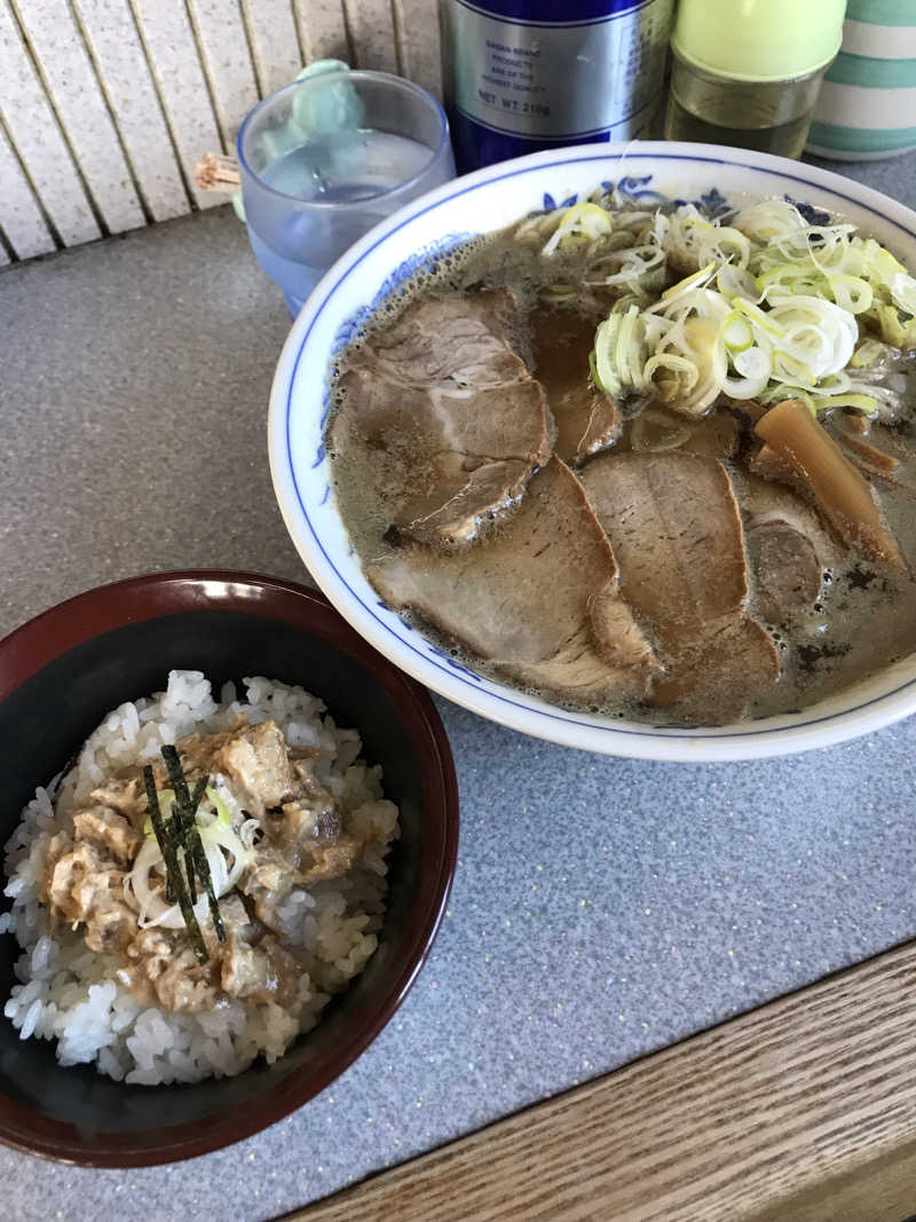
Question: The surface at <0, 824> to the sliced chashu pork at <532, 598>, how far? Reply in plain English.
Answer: About 15.5cm, straight-line.

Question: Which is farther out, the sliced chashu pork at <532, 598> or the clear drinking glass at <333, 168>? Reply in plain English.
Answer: the clear drinking glass

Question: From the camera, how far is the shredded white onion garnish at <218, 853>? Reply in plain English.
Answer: 35.3cm or so.

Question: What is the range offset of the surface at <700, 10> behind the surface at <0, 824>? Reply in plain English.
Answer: Around 7.8cm deeper.

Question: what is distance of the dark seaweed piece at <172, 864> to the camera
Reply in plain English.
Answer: The dark seaweed piece at <172, 864> sits about 35.0cm away.

